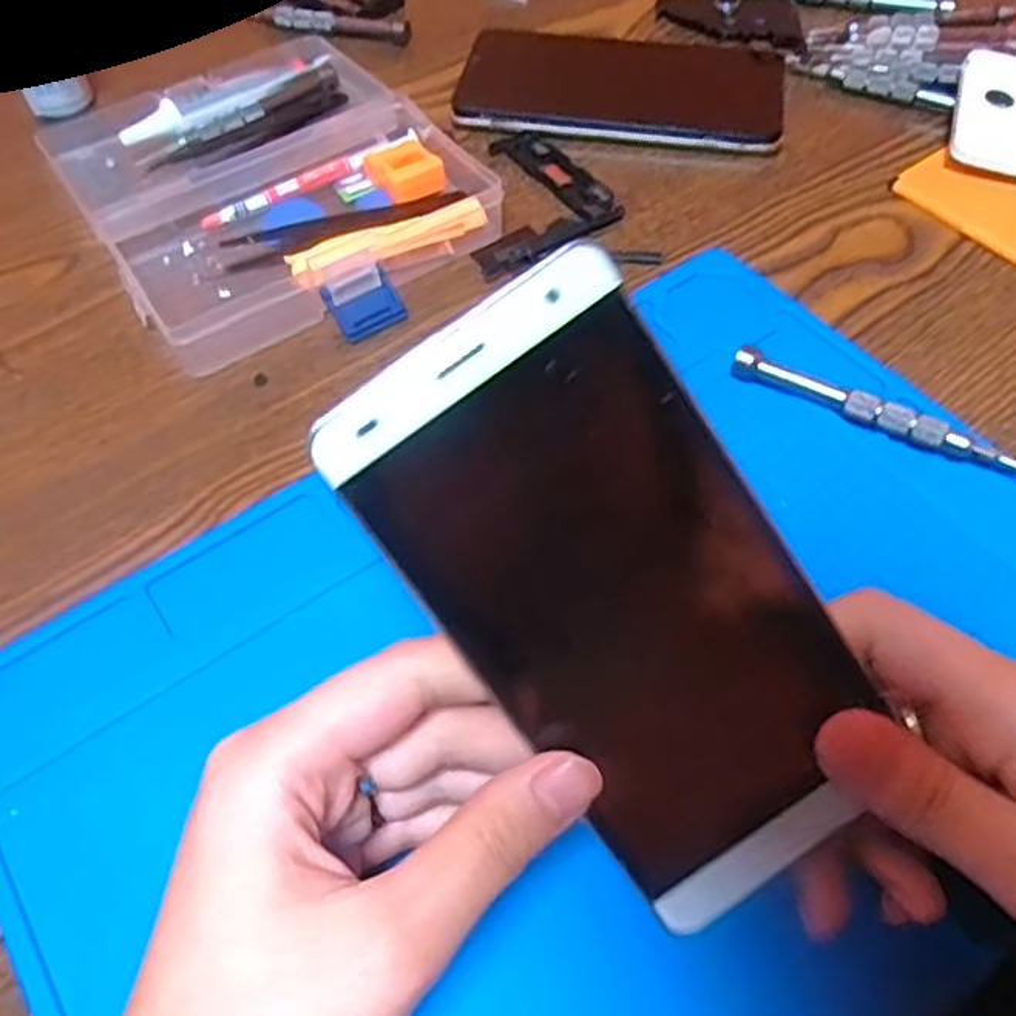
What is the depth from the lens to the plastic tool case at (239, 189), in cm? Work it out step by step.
Edge pixels: (135, 314), (473, 156)
Physical size across the line of sight ≈ 16.1 cm
Size in pixels = √((473 − 135)² + (314 − 156)²) = 373 px
Focal length ≈ 890 px
Distance = focal length × physical size / size in pixels = 890 × 16.1 / 373 = 38.4 cm
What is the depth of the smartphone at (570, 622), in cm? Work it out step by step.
Edge pixels: (442, 328), (824, 842)
Physical size across the line of sight ≈ 13.6 cm
Size in pixels = √((824 − 442)² + (842 − 328)²) = 640 px
Distance = focal length × physical size / size in pixels = 890 × 13.6 / 640 = 18.9 cm
